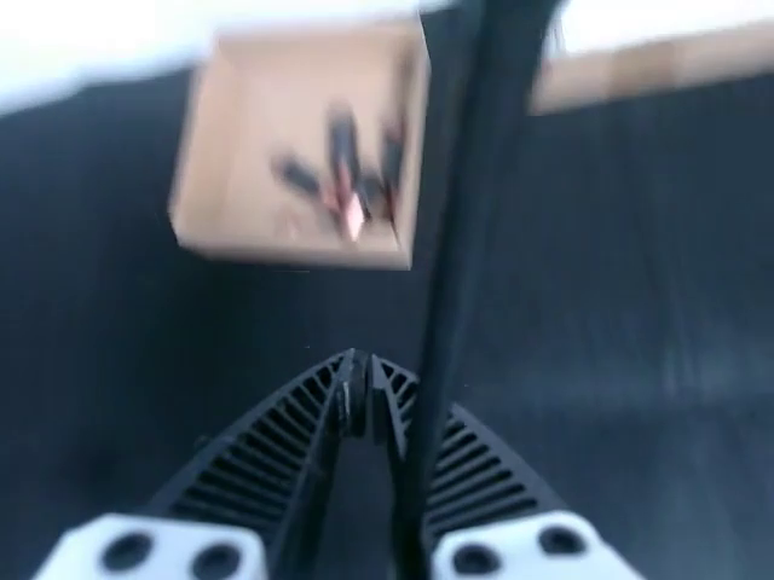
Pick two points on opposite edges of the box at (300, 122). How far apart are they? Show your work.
Actual span: about 17.2 cm
Opposite edges: (290, 262), (308, 25)
Span in the image = sqrt((308 - 290)^2 + (262 - 25)^2) = 238 px
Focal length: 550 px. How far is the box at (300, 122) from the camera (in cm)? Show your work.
Depth = focal length * actual span / span in the image = 550 * 17.2 / 238 = 39.7 cm
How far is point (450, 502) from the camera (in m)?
0.085
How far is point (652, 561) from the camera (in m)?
0.292
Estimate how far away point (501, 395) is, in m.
0.338
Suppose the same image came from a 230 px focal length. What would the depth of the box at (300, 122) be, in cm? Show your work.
Depth = focal length * actual span / span in the image = 230 * 17.2 / 238 = 16.6 cm
